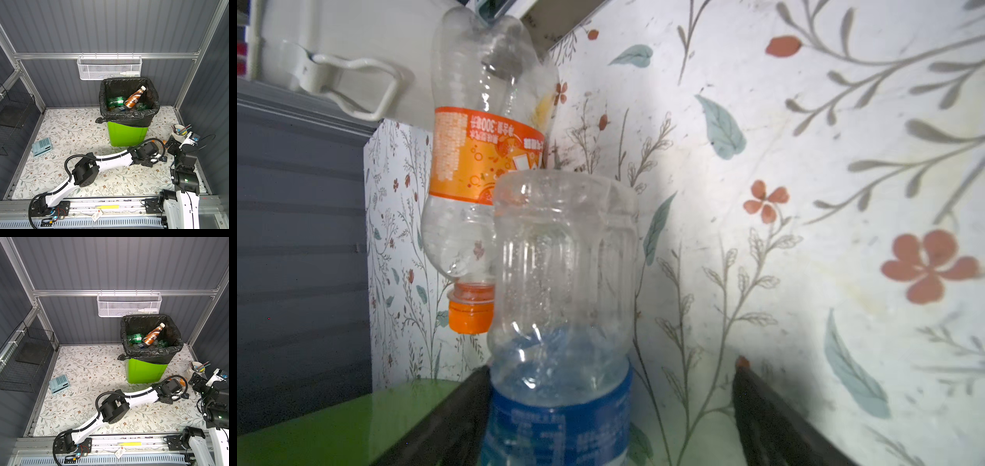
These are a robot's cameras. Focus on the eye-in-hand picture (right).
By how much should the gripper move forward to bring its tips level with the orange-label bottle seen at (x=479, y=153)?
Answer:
About 0.069 metres along the axis.
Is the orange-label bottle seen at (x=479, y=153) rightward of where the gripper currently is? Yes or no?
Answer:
No
